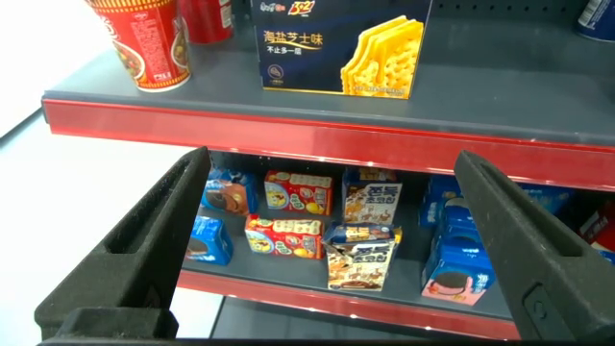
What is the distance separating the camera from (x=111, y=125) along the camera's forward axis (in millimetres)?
403

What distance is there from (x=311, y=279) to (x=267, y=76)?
1.419 feet

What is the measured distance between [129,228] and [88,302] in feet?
0.077

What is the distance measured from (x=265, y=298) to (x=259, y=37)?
52.7 cm

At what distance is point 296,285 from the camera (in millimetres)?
633

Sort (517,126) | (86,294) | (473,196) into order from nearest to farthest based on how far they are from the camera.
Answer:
1. (86,294)
2. (473,196)
3. (517,126)

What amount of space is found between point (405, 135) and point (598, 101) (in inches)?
8.45

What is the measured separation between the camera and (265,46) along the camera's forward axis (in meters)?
0.333

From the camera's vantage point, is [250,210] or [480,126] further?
[250,210]

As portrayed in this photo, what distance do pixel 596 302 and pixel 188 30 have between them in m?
0.529

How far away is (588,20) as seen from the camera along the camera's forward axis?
1.361 feet

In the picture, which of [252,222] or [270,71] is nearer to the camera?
[270,71]

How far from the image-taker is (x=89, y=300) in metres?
0.066

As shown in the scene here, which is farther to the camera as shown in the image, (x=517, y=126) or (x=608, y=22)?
(x=608, y=22)

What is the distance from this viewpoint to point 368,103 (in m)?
0.337

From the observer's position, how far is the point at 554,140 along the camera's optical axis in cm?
29.0

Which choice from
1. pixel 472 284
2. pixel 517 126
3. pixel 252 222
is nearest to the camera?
pixel 517 126

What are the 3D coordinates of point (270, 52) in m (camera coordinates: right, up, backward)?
(-0.039, 0.135, -0.335)

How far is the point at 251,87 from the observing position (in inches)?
14.71

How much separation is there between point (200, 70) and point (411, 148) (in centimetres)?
29.0

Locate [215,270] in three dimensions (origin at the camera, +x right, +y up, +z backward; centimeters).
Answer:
(-19.3, -19.7, -66.2)

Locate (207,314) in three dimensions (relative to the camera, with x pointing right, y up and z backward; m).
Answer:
(-0.324, -0.448, -1.014)

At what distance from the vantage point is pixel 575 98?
0.330m
